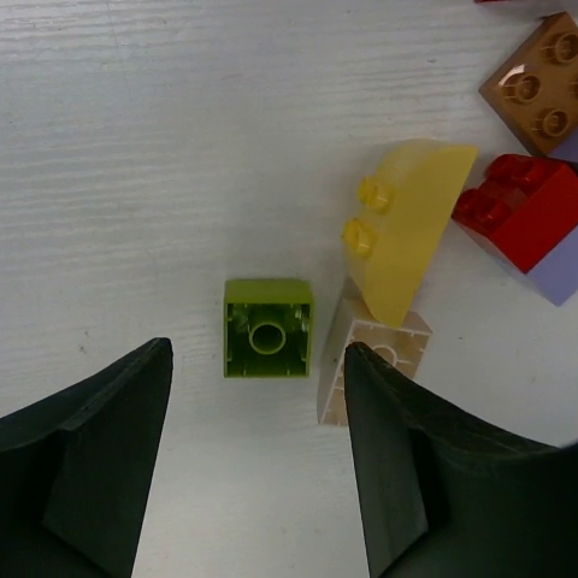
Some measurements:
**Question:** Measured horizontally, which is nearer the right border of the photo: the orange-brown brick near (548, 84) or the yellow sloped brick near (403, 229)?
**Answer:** the orange-brown brick

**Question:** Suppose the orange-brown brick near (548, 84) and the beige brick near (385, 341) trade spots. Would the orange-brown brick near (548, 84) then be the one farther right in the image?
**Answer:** no

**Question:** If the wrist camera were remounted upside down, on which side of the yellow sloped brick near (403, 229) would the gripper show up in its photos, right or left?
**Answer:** right

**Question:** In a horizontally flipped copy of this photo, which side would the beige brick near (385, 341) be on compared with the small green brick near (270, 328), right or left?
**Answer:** left

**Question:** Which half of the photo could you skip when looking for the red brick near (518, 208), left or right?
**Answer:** left

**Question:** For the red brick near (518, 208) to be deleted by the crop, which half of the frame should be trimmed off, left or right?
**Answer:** right

